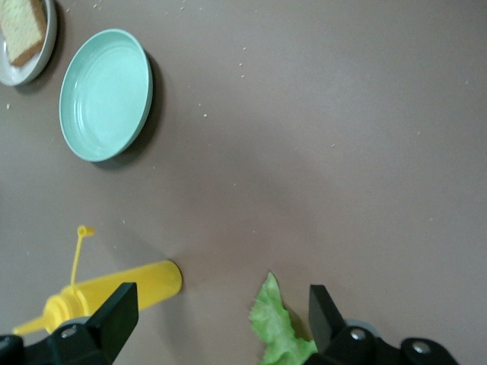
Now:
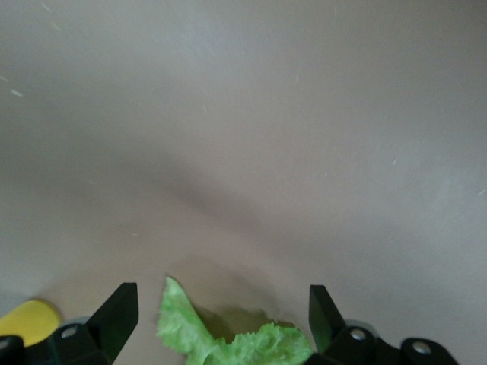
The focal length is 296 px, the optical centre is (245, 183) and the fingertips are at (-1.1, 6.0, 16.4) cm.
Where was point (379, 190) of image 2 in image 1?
out of view
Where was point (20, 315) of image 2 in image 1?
[161, 267]
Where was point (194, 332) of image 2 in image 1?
[278, 327]
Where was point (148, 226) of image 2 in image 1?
[264, 227]
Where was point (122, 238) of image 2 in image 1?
[243, 231]
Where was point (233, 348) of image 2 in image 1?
[308, 350]
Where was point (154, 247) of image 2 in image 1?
[265, 245]
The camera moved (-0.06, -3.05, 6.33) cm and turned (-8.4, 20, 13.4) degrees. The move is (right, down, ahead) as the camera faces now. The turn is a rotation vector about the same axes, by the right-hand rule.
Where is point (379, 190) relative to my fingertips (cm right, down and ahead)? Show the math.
In image 1: out of view, so can't triangulate
Depth ≈ 24.0 cm
Right of the camera = (x - centre x) * depth / focal length = (379 - 245) * 24.0 / 296 = 10.9 cm
Down from the camera = (y - centre y) * depth / focal length = (190 - 183) * 24.0 / 296 = 0.6 cm
From the fingertips = (right, down, depth) - fingertips = (10.9, 0.6, 24.0) - (-1.1, 6.0, 16.4) = (12.0, -5.4, 7.6) cm
Between the fingers? no
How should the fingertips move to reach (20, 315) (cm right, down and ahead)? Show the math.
In image 1: (161, 267)
Lens distortion: small
Corrected for the turn = (161, 267) rotated by (8.4, -20, -13.4) degrees = (60, 264)
Disparity in y = 264 - 315 = -51 px
Pixels from centre = 264 - 183 = 81 px
Depth = (focal length * move down - pixels from centre * move ahead) / disparity = (296 * (-3.05) - 81 * 6.33) / (-51) = (-902.8 - 512.73) / (-51) = -1415.53 / (-51) = 27.8 cm
Right of the camera ≈ -21.4 cm
Down from the camera ≈ 12.5 cm
From the fingertips = (right, down, depth) - fingertips = (-21.4, 12.5, 27.8) - (-1.1, 6.0, 16.4) = (-20.3, 6.5, 11.4) cm
Between the fingers? no
